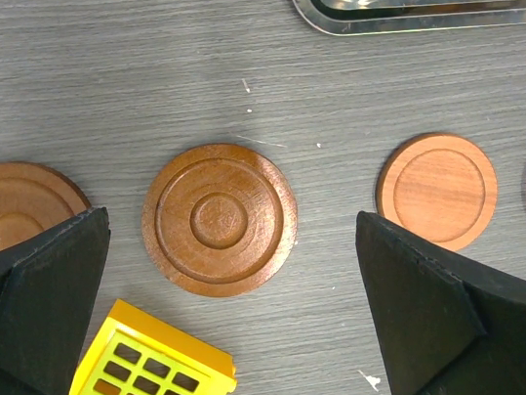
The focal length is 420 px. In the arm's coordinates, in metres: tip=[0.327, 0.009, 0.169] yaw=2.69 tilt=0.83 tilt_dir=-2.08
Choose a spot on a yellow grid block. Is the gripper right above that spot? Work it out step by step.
Yellow grid block: at (147, 363)
Going straight down, the gripper lands at: (222, 183)
Offset right in the image ~ -0.050 m
Offset up in the image ~ -0.119 m
Image right, in the arm's axes = (cos(yaw), sin(yaw)) = (cos(2.69), sin(2.69)) = (-0.900, 0.436)
Image up, in the arm's axes = (-sin(yaw), cos(yaw)) = (-0.436, -0.900)
Move = offset right * image right + offset up * image up = -0.050 * (-0.900, 0.436) + (-0.119) * (-0.436, -0.900) = (0.097, 0.085) m
New position = tip + move = (0.327, 0.009) + (0.097, 0.085) = (0.424, 0.094) m
Distance to move = sqrt(0.097**2 + 0.085**2) = 0.129 m
Lined up (within 0.02 m)? 0.129 >= 0.02, so no
